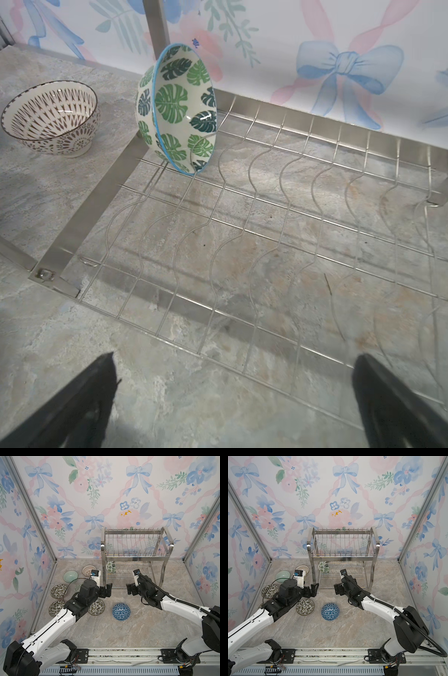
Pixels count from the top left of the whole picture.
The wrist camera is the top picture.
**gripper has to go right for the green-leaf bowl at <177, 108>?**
No.

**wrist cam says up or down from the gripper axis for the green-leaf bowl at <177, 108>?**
Up.

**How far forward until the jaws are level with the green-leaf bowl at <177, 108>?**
28.1cm.

